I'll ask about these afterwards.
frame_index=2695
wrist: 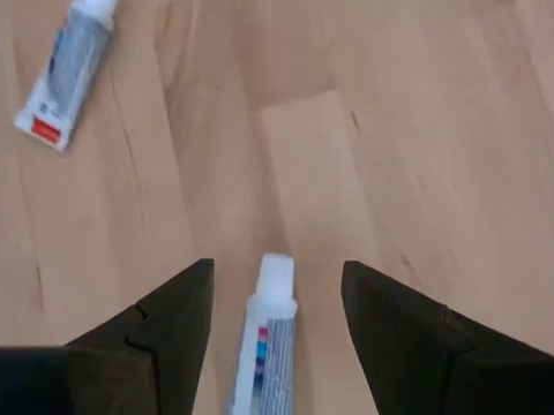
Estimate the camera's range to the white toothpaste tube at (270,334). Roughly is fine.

0.17 metres.

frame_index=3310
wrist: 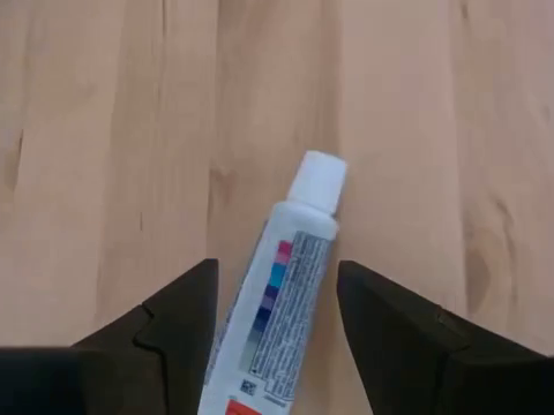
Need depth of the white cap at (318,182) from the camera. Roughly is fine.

0.12 metres.

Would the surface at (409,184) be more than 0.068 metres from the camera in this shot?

Yes.

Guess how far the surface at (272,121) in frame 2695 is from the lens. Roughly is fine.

0.20 metres.

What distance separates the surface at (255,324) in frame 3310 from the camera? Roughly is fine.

0.12 metres.

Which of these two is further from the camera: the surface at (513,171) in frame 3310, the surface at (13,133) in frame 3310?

The surface at (13,133) in frame 3310.

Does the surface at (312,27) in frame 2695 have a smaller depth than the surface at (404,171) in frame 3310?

No.

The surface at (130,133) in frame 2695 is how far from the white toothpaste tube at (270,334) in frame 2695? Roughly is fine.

0.13 metres.

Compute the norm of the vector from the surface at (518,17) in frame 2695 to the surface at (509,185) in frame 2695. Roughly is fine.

0.08 metres.

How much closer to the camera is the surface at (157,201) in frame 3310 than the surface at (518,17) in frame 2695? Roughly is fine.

0.04 metres.

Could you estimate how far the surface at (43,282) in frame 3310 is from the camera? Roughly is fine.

0.15 metres.

